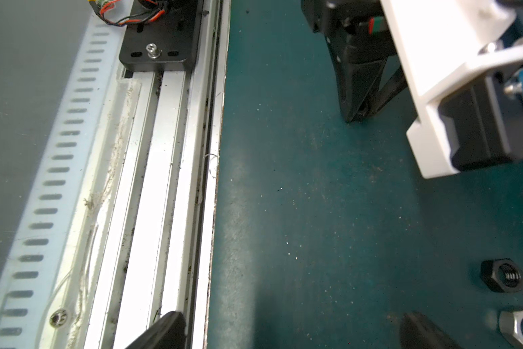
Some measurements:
Input: Any idea how wide the black nut at (x=502, y=274) is? Give it in inches. Round it. Tell me briefly.
Output: 1 inch wide.
Input: How far away from the viewer does the aluminium rail at (x=169, y=175) sit? Give it in inches. Round it. Tell me briefly.
Output: Roughly 8 inches from the viewpoint.
